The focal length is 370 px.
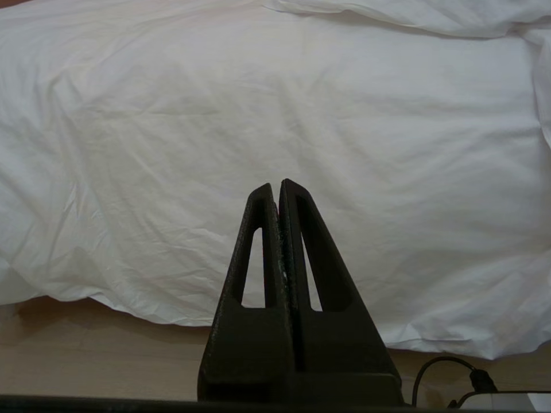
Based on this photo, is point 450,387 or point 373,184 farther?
point 450,387

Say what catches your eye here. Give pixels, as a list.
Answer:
- black cable [482,380]

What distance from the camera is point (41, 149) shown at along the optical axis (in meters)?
0.501

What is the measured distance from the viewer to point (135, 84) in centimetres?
49.4

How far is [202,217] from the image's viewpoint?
51.8cm

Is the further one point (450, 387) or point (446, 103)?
point (450, 387)

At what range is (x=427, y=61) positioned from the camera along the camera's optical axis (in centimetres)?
47.5

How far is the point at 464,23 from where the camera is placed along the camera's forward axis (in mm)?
483

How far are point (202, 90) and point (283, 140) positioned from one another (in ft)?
0.415

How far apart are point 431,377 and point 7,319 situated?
0.959 metres

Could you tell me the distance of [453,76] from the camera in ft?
1.529

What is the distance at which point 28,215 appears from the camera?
1.717ft

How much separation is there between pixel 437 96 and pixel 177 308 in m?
0.499

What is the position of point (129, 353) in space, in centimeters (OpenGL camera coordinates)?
(-32.0, -32.2, -78.9)

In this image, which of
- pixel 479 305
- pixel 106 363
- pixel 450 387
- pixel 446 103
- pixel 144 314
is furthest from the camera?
pixel 106 363

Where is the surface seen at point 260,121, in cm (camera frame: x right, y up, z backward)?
(-1.9, 10.9, -48.4)

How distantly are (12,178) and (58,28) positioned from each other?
262mm

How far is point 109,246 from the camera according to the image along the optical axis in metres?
0.560
